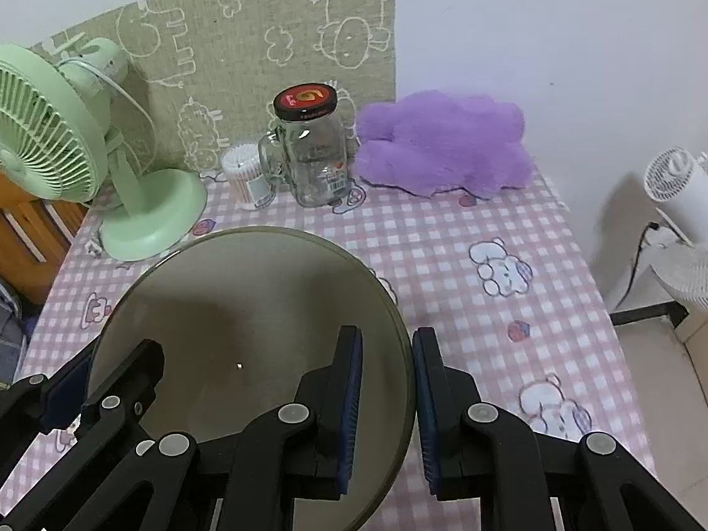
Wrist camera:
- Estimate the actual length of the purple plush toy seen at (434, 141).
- 20.5 cm.
